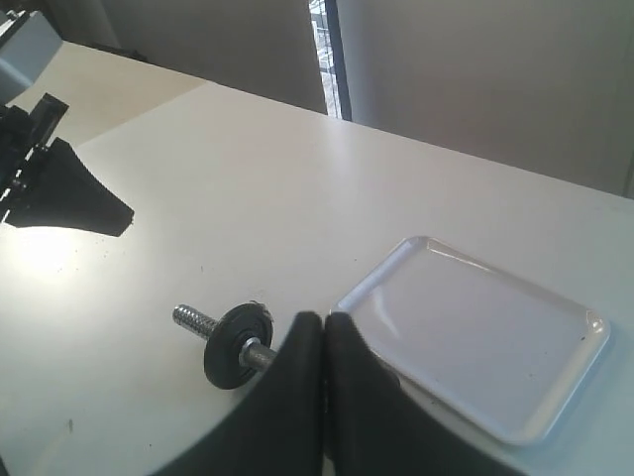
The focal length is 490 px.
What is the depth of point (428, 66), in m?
1.270
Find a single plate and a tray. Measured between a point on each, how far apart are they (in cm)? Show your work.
Single plate: pixel (235, 346), depth ~ 51.1 cm
Tray: pixel (476, 338), depth ~ 54.1 cm
Difference in the image plane ~ 26.2 cm
Depth difference = 54.1 - 51.1 = 3.0 cm
Straight-line distance = sqrt(difference in the image plane**2 + depth difference**2) = sqrt(26.2**2 + 3.0**2) = 26.4 cm
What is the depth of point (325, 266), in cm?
67.2
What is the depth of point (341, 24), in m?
1.405
